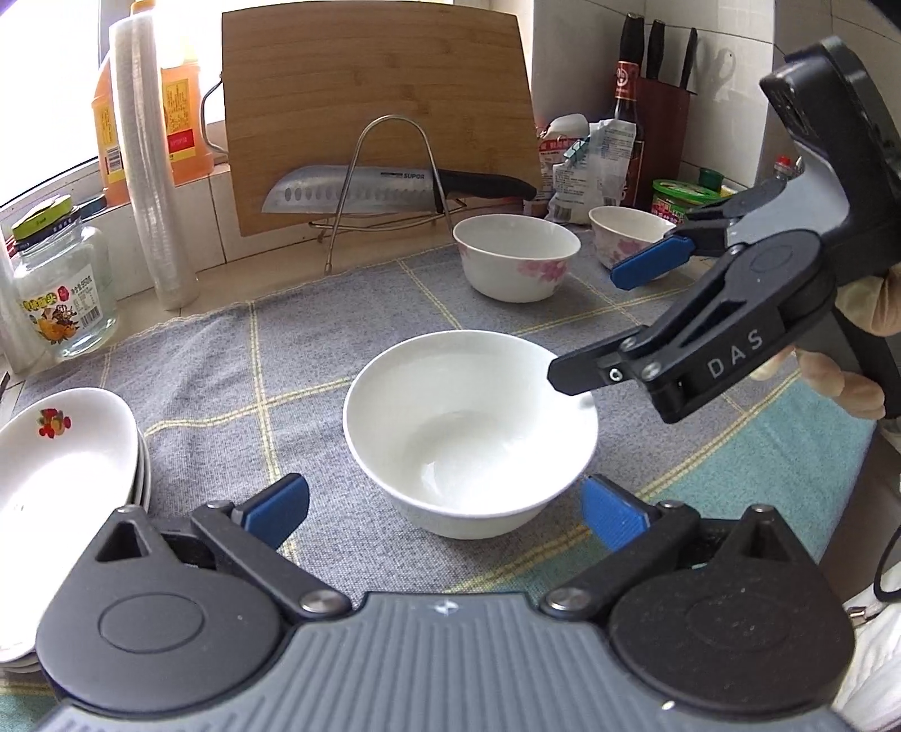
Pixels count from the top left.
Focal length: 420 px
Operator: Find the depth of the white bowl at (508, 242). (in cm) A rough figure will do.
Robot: 39 centimeters
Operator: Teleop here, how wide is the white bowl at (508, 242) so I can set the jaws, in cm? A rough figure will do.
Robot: 9 centimeters
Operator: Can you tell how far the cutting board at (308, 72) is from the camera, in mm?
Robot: 318 millimeters
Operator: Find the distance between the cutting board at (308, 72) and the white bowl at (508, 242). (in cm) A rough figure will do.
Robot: 27 centimeters
